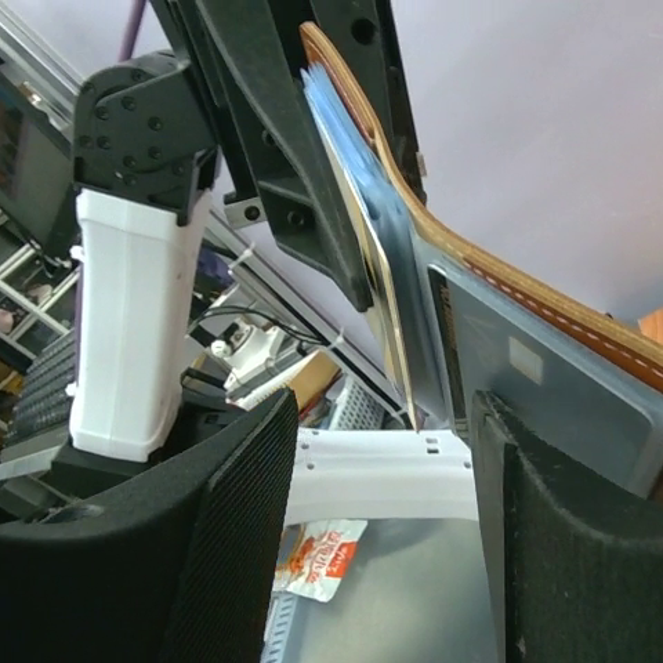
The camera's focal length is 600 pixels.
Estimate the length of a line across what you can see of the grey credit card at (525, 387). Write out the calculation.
Physical size: about 5.6 cm
Endpoints: (440, 334), (658, 472)
Apparent size = sqrt((658 - 440)^2 + (472 - 334)^2) = 258 px
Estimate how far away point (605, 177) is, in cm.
61.6
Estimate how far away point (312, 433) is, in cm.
42.6
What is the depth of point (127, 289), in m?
0.321
